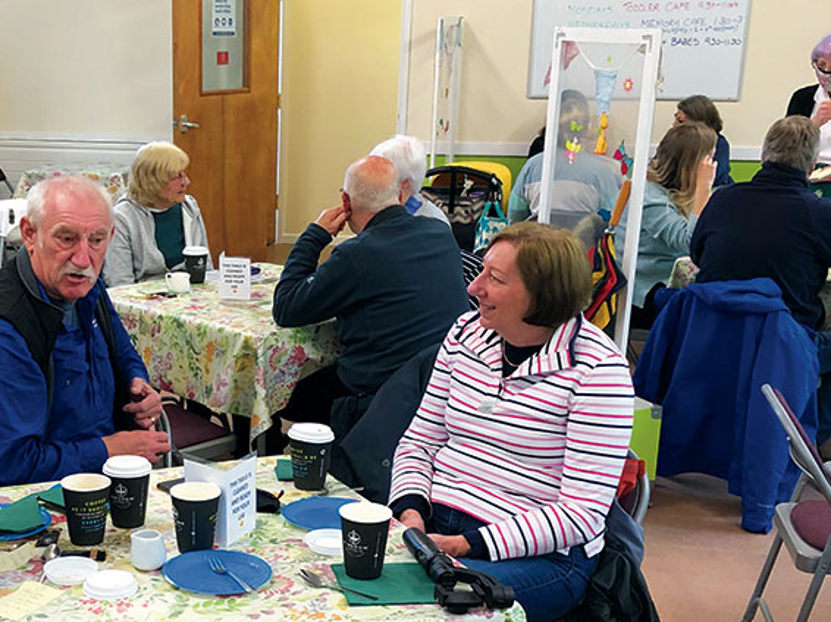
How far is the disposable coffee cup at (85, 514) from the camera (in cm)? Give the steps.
Edges: (85, 473), (85, 547)
True size ≈ 11.7 cm
Size in pixels = 547 − 473 = 74 px
Focal length ≈ 1140 px
Depth = focal length × true size / size in pixels = 1140 × 11.7 / 74 = 180.2 cm
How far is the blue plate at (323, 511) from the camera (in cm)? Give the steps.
Edges: (281, 514), (356, 500)
True size ≈ 13.3 cm
Size in pixels = √((356 − 281)² + (514 − 500)²) = 76 px
Depth = focal length × true size / size in pixels = 1140 × 13.3 / 76 = 199.5 cm
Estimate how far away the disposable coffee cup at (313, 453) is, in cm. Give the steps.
Edges: (310, 422), (310, 492)
True size ≈ 12.7 cm
Size in pixels = 492 − 422 = 70 px
Depth = focal length × true size / size in pixels = 1140 × 12.7 / 70 = 206.8 cm
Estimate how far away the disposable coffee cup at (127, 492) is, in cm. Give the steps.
Edges: (128, 455), (119, 528)
True size ≈ 12.2 cm
Size in pixels = √((128 − 119)² + (528 − 455)²) = 74 px
Depth = focal length × true size / size in pixels = 1140 × 12.2 / 74 = 187.9 cm
